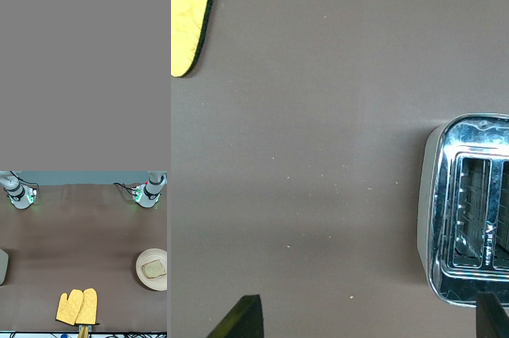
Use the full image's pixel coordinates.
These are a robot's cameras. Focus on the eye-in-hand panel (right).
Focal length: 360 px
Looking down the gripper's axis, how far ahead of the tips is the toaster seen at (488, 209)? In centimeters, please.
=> 29.7cm.
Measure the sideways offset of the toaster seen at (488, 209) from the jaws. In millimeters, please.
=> 136mm right.
